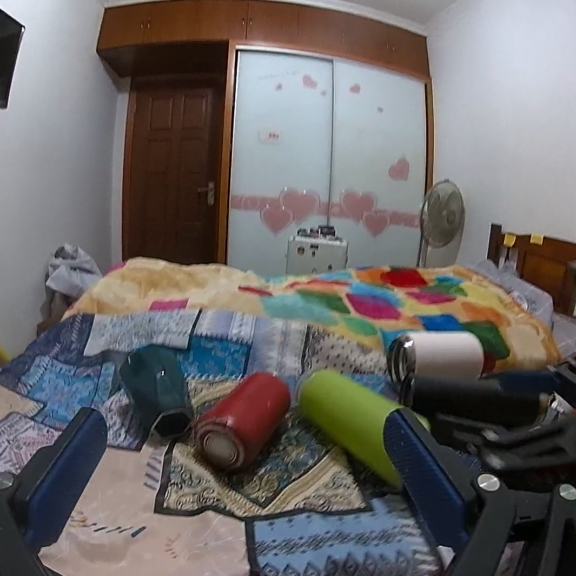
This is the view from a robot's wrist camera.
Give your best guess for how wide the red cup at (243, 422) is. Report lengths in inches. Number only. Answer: 2.3
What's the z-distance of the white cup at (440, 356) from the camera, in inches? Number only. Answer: 15.2
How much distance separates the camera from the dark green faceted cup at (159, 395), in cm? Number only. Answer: 31.6
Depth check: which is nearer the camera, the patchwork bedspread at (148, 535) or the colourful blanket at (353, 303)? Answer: patchwork bedspread
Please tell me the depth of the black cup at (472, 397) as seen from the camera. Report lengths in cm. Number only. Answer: 29.9
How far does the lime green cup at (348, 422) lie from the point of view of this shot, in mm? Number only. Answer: 289
